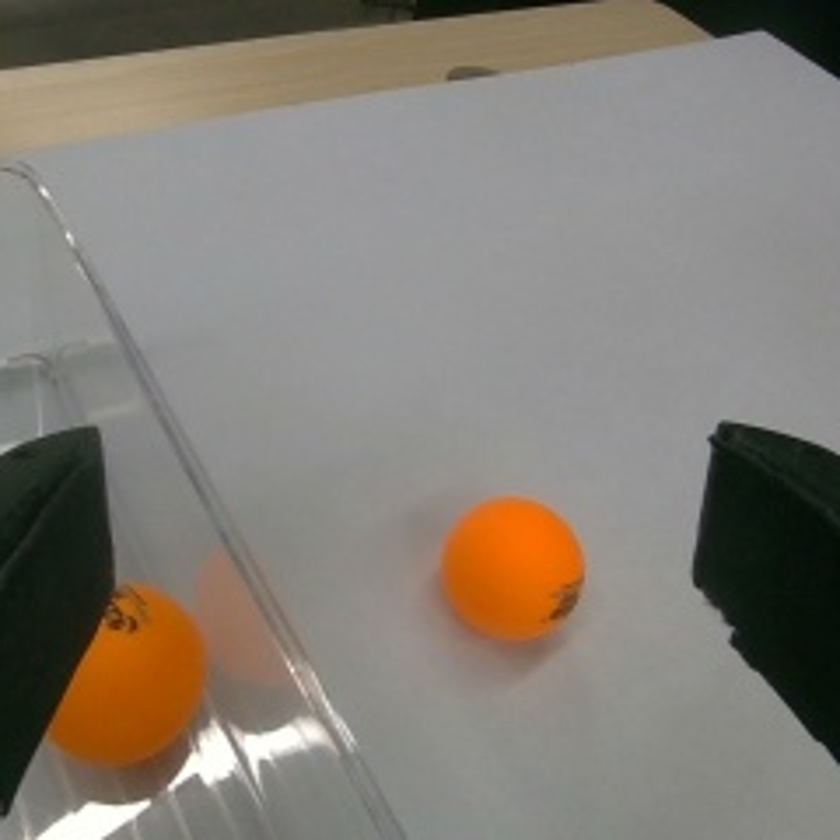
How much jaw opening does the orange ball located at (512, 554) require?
That'd be about 37 millimetres.
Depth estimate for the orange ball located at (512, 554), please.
Maybe 204 millimetres.
